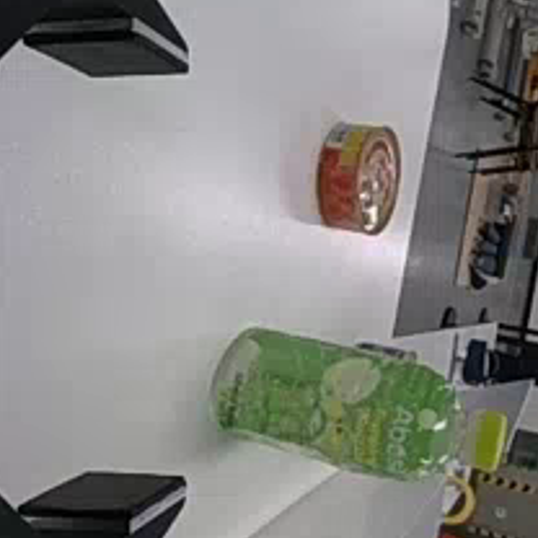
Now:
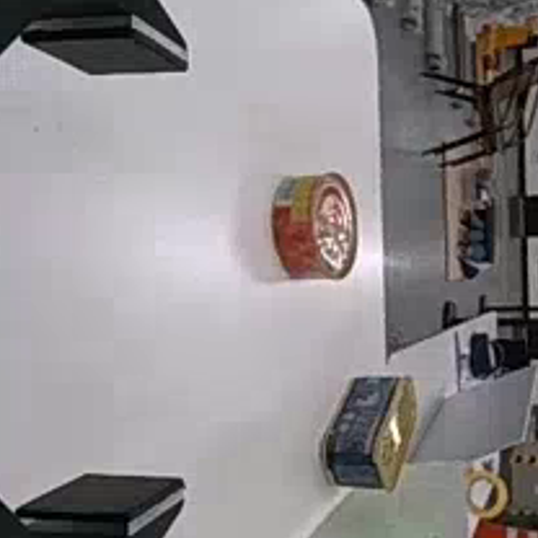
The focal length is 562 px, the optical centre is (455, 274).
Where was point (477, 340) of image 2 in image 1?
[475, 346]
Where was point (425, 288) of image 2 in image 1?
[431, 288]
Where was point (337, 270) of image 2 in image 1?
[371, 225]
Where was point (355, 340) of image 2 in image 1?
[368, 306]
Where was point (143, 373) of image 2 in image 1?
[166, 276]
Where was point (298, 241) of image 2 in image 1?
[340, 187]
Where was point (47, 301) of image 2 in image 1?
[92, 174]
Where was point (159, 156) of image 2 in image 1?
[227, 64]
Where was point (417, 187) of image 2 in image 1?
[444, 188]
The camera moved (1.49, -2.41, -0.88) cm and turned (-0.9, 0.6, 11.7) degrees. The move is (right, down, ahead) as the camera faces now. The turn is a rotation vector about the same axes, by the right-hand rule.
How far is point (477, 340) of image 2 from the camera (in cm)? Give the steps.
Match in image 1: (475, 346)
Lens distortion: small
With the camera's turn undone = (475, 346) rotated by (0.9, -0.6, -11.7) degrees = (482, 332)
Parallax in y = 332 − 340 = -8 px, too small to triangulate
Estimated depth ≈ 161.1 cm
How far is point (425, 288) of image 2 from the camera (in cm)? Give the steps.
Match in image 1: (431, 288)
Lens distortion: small
With the camera's turn undone = (431, 288) rotated by (0.9, -0.6, -11.7) degrees = (428, 284)
Parallax in y = 284 − 288 = -4 px, too small to triangulate
Estimated depth ≈ 435.4 cm
